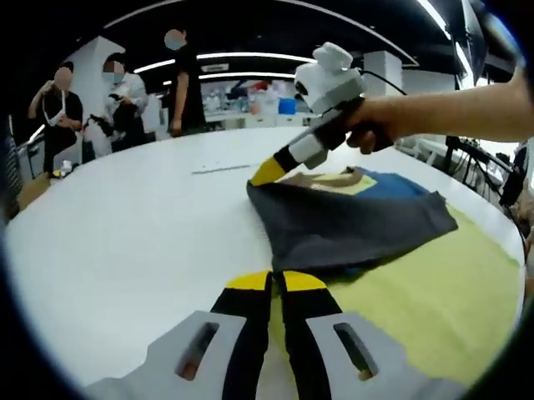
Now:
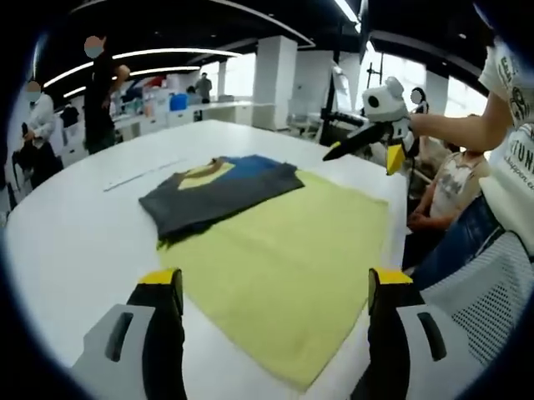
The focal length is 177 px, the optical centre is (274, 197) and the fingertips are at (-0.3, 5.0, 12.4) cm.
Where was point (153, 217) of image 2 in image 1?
[265, 229]
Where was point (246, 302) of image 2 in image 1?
out of view
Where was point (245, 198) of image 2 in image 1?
[405, 234]
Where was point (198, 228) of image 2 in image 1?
[351, 273]
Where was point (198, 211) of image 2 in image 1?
[345, 239]
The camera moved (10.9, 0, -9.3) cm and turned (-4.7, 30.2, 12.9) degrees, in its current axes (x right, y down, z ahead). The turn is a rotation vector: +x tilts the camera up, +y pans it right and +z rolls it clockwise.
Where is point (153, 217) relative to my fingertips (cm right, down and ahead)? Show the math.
Match in image 1: (265, 229)
Lens distortion: too large to triangulate
Depth ~ 24.5 cm
Right of the camera ~ -20.1 cm
Down from the camera ~ 3.5 cm
Offset = (right, down, depth) - fingertips = (-20.1, 3.5, 24.5) - (-0.3, 5.0, 12.4) = (-19.8, -1.5, 12.1) cm
Between the fingers? no
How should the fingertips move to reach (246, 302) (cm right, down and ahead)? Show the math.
Match in image 1: out of view, so can't triangulate
Depth ~ 16.0 cm
Right of the camera ~ -2.9 cm
Down from the camera ~ 11.0 cm
Offset = (right, down, depth) - fingertips = (-2.9, 11.0, 16.0) - (-0.3, 5.0, 12.4) = (-2.6, 6.0, 3.6) cm
Between the fingers? no
